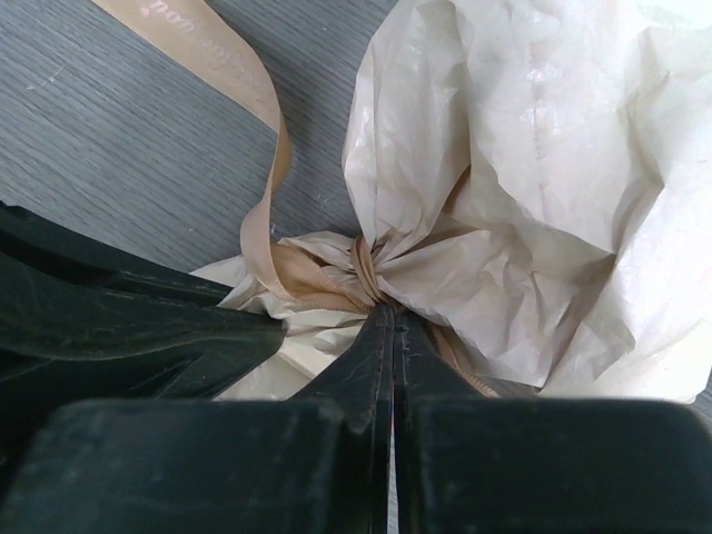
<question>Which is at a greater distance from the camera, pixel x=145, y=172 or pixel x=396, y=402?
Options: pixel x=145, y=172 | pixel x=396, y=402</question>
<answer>pixel x=145, y=172</answer>
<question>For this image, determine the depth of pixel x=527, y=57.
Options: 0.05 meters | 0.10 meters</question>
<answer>0.10 meters</answer>
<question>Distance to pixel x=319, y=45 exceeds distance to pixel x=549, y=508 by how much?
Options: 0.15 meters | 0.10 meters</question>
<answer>0.15 meters</answer>
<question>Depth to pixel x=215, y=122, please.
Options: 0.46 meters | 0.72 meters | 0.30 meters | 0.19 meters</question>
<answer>0.19 meters</answer>
